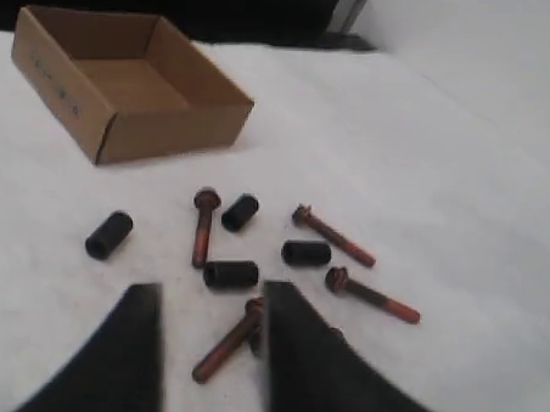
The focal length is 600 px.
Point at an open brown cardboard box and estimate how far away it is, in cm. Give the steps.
Location: (170, 134)
Edges: (28, 82), (252, 100)
Size in pixels = sqrt((252 - 28)^2 + (100 - 82)^2) = 225 px
Physical size: about 18.8 cm
Distance from the camera = focal length * physical size / size in pixels = 600 * 18.8 / 225 = 50.1 cm
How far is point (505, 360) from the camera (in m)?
0.43
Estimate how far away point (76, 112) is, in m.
0.45
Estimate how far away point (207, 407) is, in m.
0.31
